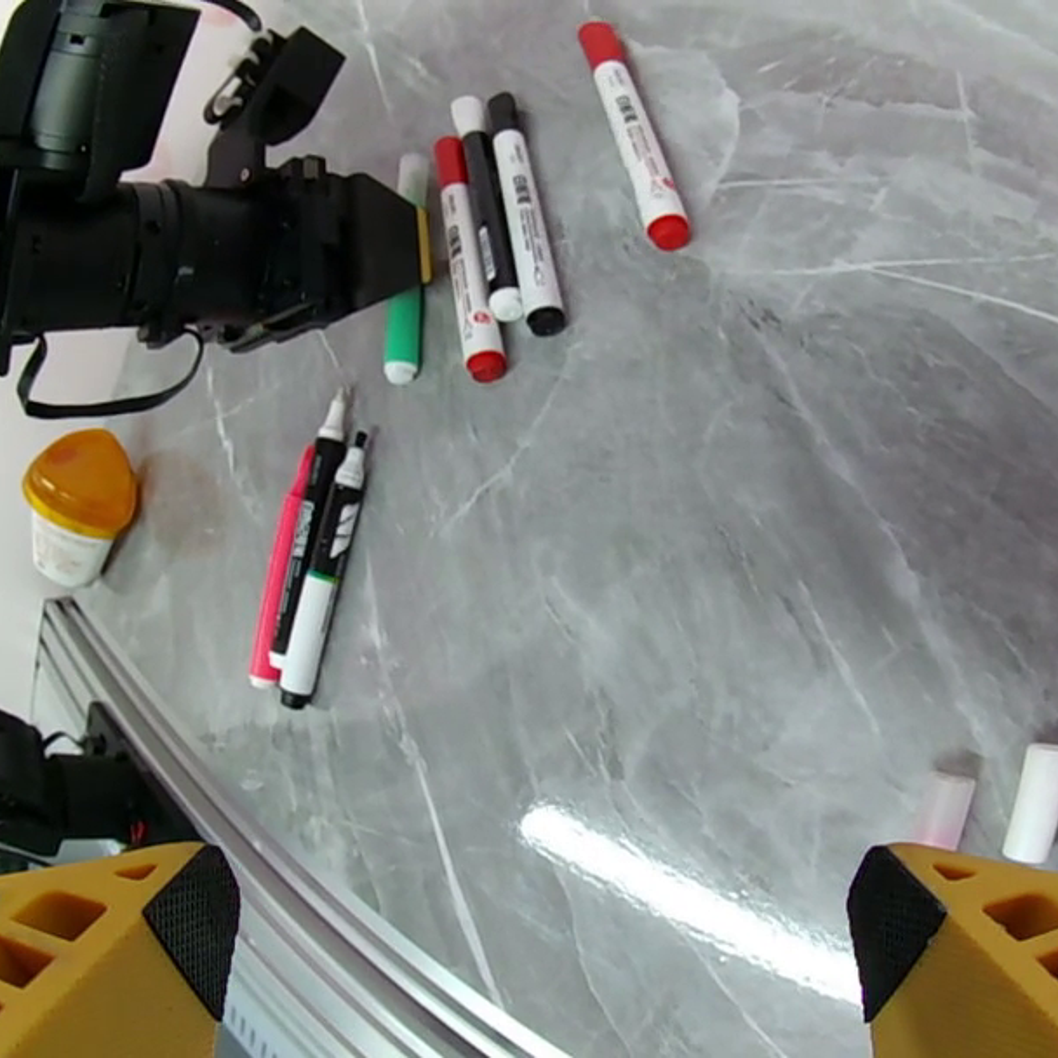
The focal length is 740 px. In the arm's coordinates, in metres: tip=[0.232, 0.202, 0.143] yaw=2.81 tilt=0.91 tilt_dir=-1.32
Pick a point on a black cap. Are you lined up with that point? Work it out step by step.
Black cap: pixel (503, 112)
Spot straight below the gripper: (817, 785)
Gap right in the image: about -0.105 m
Gap up in the image: about 0.295 m
Image right, in the arm's axes = (cos(yaw), sin(yaw)) = (cos(2.81), sin(2.81)) = (-0.946, 0.326)
Image up, in the arm's axes = (-sin(yaw), cos(yaw)) = (-0.326, -0.946)
Move = gap right * image right + gap up * image up = -0.105 * (-0.946, 0.326) + 0.295 * (-0.326, -0.946) = (0.003, -0.313) m
Target = tip + move = (0.232, 0.202) + (0.003, -0.313) = (0.235, -0.111) m
Distance to move = sqrt(0.003^2 + (-0.313)^2) = 0.313 m
Lined up (within 0.02 m)? 0.313 >= 0.02, so no
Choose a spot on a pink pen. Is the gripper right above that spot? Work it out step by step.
Pink pen: pixel (261, 670)
Spot straight below the gripper: (817, 785)
Gap right in the image: about -0.259 m
Gap up in the image: about 0.042 m
Image right, in the arm's axes = (cos(yaw), sin(yaw)) = (cos(2.81), sin(2.81)) = (-0.946, 0.326)
Image up, in the arm's axes = (-sin(yaw), cos(yaw)) = (-0.326, -0.946)
Move = gap right * image right + gap up * image up = -0.259 * (-0.946, 0.326) + 0.042 * (-0.326, -0.946) = (0.231, -0.124) m
Target = tip + move = (0.232, 0.202) + (0.231, -0.124) = (0.463, 0.078) m
Distance to move = sqrt(0.231^2 + (-0.124)^2) = 0.262 m
Lined up (within 0.02 m)? 0.262 >= 0.02, so no
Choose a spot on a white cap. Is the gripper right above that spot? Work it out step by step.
White cap: pixel (1050, 766)
Spot straight below the gripper: (817, 785)
Gap right in the image: about 0.071 m
Gap up in the image: about 0.001 m
Image right, in the arm's axes = (cos(yaw), sin(yaw)) = (cos(2.81), sin(2.81)) = (-0.946, 0.326)
Image up, in the arm's axes = (-sin(yaw), cos(yaw)) = (-0.326, -0.946)
Move = gap right * image right + gap up * image up = 0.071 * (-0.946, 0.326) + 0.001 * (-0.326, -0.946) = (-0.067, 0.022) m
Target = tip + move = (0.232, 0.202) + (-0.067, 0.022) = (0.165, 0.224) m
Distance to move = sqrt((-0.067)^2 + 0.022^2) = 0.071 m
Lined up (within 0.02 m)? 0.071 >= 0.02, so no
